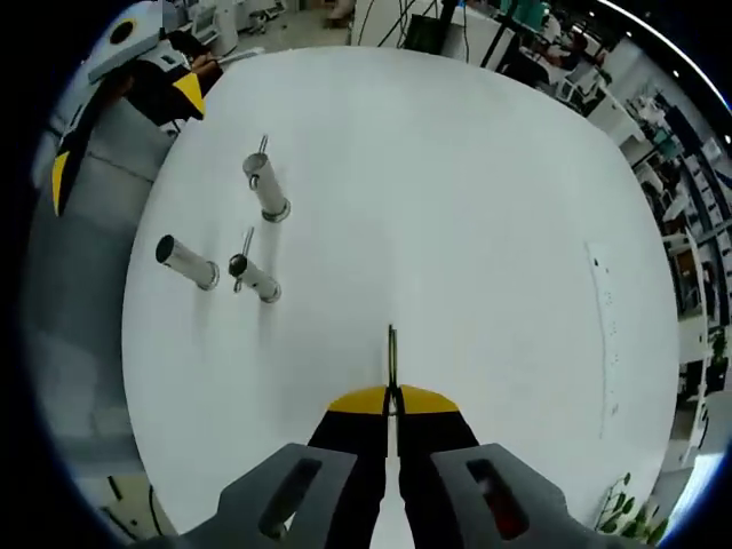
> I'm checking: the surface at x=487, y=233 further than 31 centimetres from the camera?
no
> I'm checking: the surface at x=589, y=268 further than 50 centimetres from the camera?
no
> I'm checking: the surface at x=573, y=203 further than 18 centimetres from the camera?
yes
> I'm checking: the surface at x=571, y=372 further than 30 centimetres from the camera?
no
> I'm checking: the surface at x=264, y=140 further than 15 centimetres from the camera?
yes
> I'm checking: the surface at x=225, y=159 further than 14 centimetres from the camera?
yes
